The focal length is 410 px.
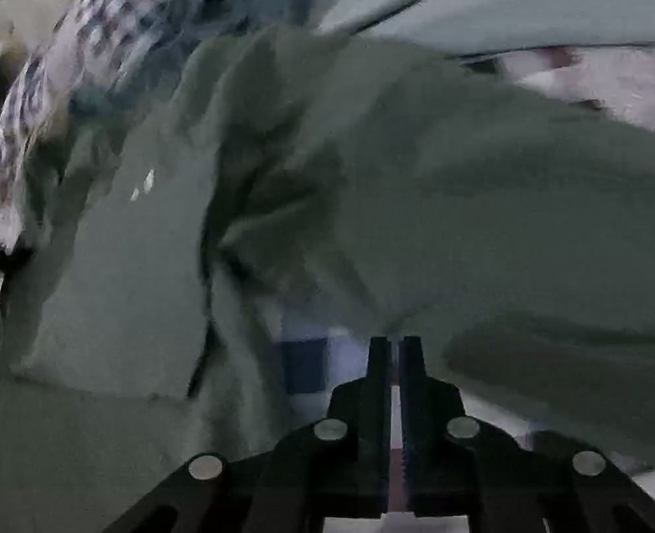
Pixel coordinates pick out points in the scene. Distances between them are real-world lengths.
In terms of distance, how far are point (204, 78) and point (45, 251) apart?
260mm

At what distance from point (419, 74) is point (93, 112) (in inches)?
14.87

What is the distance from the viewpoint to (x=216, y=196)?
0.20 metres

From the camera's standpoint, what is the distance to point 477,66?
0.20 meters

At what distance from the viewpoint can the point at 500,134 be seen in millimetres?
145

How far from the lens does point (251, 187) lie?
21.0 cm

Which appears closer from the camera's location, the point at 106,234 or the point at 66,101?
the point at 106,234

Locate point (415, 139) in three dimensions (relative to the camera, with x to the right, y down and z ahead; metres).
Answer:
(0.037, -0.055, 0.167)

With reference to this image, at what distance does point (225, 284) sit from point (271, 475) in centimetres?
13.0

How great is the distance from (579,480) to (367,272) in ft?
0.41

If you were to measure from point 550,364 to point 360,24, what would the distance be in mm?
269

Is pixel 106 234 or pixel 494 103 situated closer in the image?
pixel 494 103

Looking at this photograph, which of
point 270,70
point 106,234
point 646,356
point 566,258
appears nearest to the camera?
point 646,356

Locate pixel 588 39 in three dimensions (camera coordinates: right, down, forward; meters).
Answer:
(0.142, -0.129, 0.167)

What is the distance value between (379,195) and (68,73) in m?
0.82

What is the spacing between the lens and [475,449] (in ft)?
0.23

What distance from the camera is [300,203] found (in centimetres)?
20.0

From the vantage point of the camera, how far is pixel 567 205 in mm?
127

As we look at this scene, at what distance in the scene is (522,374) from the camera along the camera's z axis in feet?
0.39

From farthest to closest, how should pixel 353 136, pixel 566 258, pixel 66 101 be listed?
pixel 66 101 → pixel 353 136 → pixel 566 258

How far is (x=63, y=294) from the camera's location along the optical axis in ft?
0.93

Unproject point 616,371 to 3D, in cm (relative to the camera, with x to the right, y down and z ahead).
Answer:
(8.8, 3.5, 10.0)
